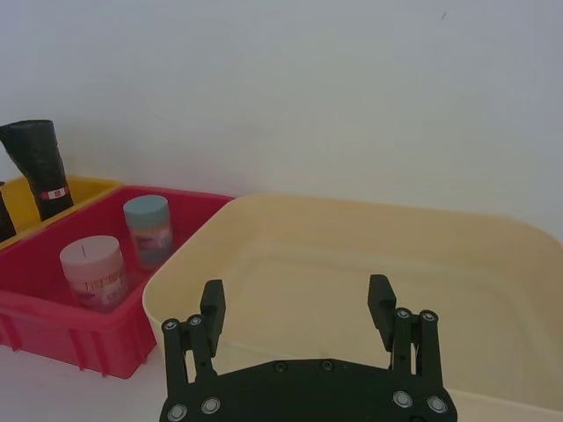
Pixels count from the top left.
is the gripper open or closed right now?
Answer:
it's open
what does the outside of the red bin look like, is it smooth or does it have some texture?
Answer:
it has raised vertical ribs along its outer side.
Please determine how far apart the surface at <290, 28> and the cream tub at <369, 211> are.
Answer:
about 8.8 inches
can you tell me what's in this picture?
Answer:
a black two-fingered gripper is in front of a big cream tub, with a red bin holding two small jars and a yellow bin with black items off to the left, all against a pale wall.
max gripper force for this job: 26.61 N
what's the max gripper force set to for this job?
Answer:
the max gripper force is set to 26.61 N.
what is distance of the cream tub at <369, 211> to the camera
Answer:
about 16.5 inches
